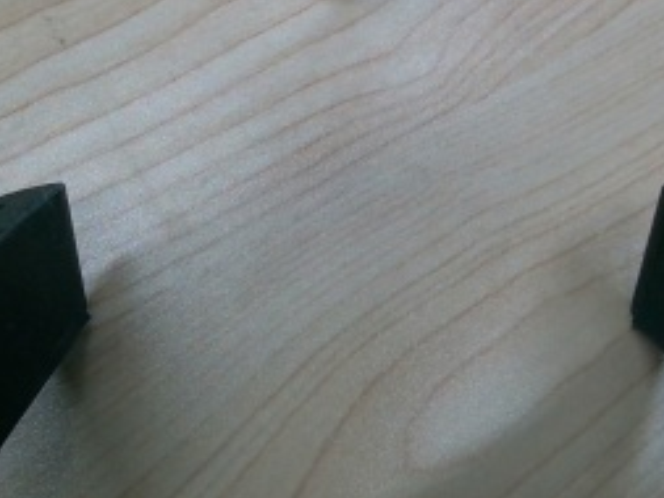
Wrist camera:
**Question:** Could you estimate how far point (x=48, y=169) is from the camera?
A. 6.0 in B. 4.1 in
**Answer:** B

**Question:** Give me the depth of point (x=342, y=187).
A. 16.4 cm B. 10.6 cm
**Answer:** B

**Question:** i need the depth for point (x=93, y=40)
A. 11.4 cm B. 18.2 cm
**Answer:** A

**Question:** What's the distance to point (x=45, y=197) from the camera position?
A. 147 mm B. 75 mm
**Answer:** B

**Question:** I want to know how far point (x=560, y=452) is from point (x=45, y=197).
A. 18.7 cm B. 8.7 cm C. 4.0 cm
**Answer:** B

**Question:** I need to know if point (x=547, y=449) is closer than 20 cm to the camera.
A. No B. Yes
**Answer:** B

